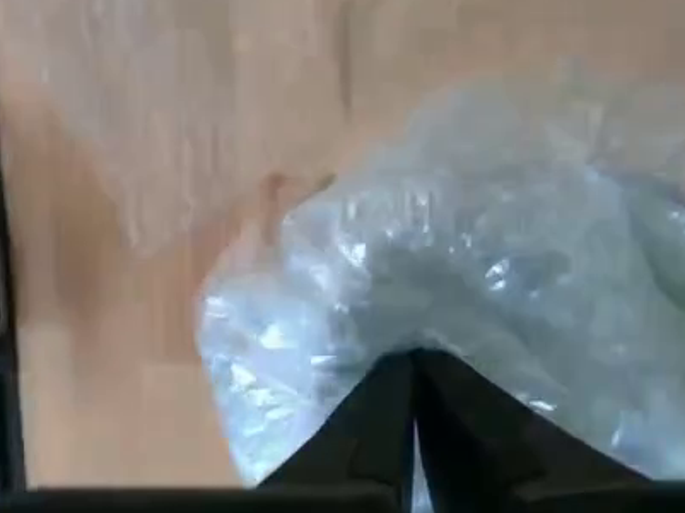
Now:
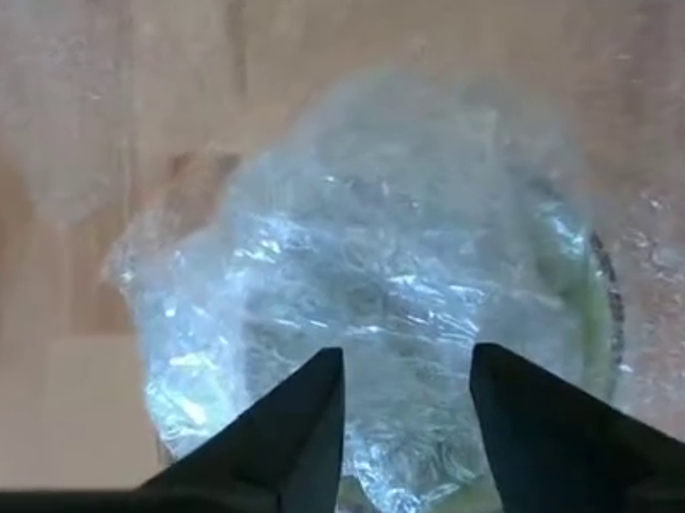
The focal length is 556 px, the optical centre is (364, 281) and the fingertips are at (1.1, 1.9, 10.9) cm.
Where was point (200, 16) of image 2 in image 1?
[298, 31]
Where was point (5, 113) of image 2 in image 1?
[101, 136]
